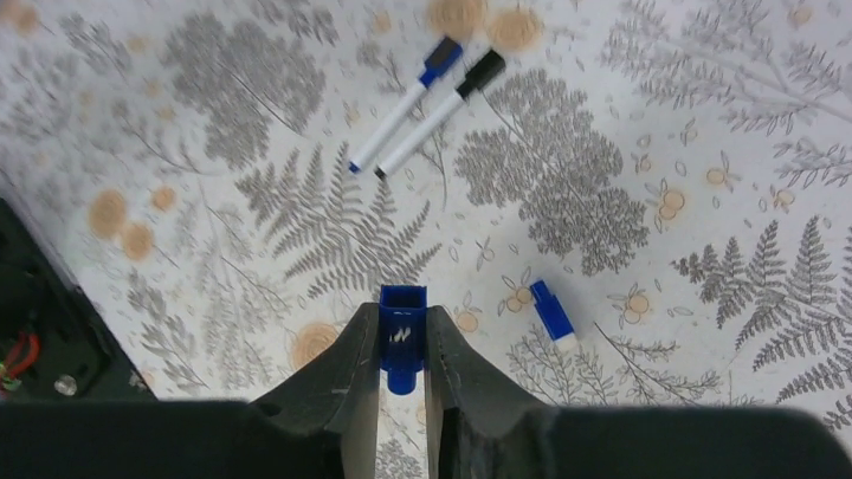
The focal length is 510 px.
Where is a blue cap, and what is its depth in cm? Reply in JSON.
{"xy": [402, 298], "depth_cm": 14.2}
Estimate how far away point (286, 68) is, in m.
0.366
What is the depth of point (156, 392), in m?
0.363
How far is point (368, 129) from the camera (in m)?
0.340
